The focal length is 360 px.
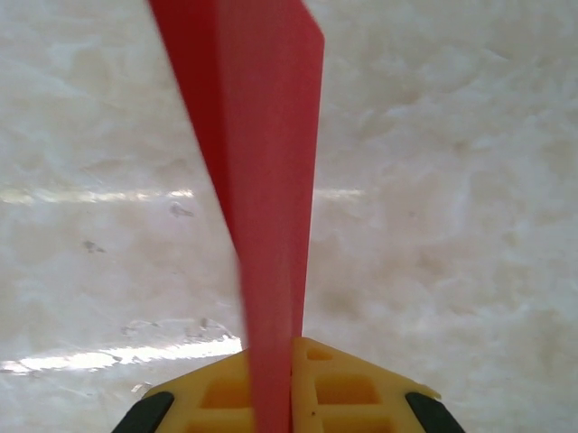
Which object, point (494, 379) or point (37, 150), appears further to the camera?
point (494, 379)

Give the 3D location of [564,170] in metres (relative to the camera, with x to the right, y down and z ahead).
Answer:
(0.208, -0.038, 0.265)

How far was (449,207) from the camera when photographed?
24.8cm

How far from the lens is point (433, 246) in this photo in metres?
0.248

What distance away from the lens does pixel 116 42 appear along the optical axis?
0.193 metres

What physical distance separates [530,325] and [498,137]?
0.148 m

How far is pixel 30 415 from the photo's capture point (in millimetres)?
204

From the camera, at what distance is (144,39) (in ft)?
0.643

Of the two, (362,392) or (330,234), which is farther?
(330,234)

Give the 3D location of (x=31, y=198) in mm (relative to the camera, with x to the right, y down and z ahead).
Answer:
(-141, -12, 192)

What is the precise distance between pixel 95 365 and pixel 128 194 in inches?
4.10

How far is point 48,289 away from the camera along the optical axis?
19.9cm

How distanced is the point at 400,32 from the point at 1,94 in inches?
9.19

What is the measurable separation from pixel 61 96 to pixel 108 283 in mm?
107

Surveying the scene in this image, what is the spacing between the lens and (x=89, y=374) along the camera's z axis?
20.8 centimetres

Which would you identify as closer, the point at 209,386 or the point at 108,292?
the point at 209,386

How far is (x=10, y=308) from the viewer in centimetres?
19.6
